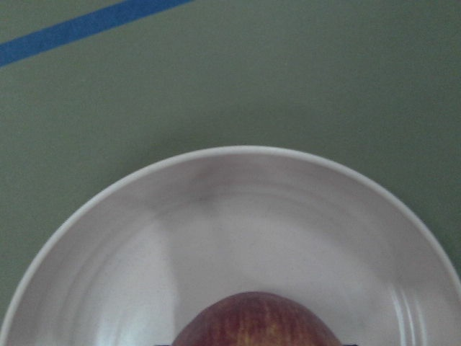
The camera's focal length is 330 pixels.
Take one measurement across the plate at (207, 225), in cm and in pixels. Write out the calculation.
Real size: about 16.4 cm
Opposite edges: (45, 246), (439, 246)
Size in the image = 439 - 45 = 394 px
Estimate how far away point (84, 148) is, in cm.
16.2
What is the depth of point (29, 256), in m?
0.161
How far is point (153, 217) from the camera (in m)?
0.152
